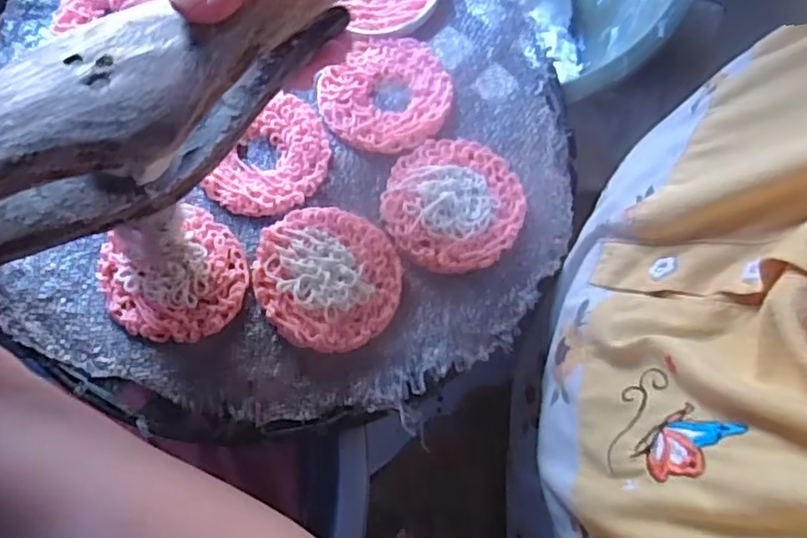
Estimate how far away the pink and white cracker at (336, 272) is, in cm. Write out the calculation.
Edge pixels: (251, 280), (402, 280)
Real size: about 8.2 cm
Apparent size = 402 - 251 = 151 px
Focal length: about 630 px
Distance = focal length * real size / apparent size = 630 * 8.2 / 151 = 34.2 cm
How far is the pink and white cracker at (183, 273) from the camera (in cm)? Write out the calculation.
Edge pixels: (98, 273), (250, 273)
Real size: about 8.1 cm
Apparent size = 250 - 98 = 152 px
Distance = focal length * real size / apparent size = 630 * 8.1 / 152 = 33.6 cm
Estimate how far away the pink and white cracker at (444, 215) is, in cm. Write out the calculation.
Edge pixels: (379, 207), (526, 207)
Real size: about 8.4 cm
Apparent size = 526 - 379 = 147 px
Distance = focal length * real size / apparent size = 630 * 8.4 / 147 = 36.0 cm
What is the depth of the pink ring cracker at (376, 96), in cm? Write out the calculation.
Edge pixels: (315, 96), (454, 96)
Real size: about 8.4 cm
Apparent size = 454 - 315 = 139 px
Distance = focal length * real size / apparent size = 630 * 8.4 / 139 = 38.1 cm
